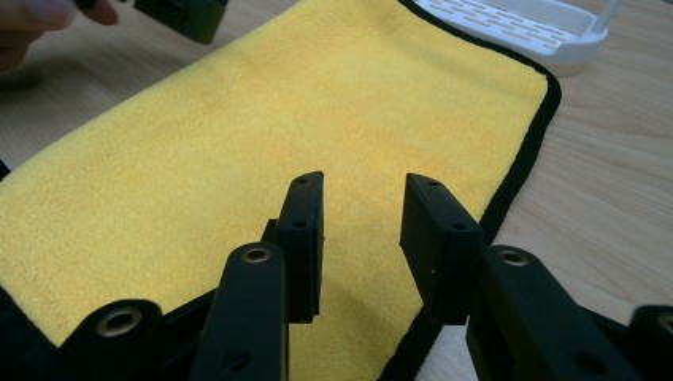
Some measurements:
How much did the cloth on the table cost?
I can't tell what the cloth cost from this photo.
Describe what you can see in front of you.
My two dark gripper jaws are open over a yellow cloth with black edging, which lies on a light wood-grain surface. A white slotted tray or rack is at the top right, and at the top left there are fingertips near a dark object that is only partly in view.
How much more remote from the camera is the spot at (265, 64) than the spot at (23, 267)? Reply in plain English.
Something like 8.4 cm.
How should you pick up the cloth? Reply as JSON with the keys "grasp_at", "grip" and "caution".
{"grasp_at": "a corner or the edging", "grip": "pinch the fabric firmly between both jaws", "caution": "lift slowly and keep clear of the person's hand nearby"}
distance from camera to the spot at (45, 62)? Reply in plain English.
Depth: 24.0 cm.
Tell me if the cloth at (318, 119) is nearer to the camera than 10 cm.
No.
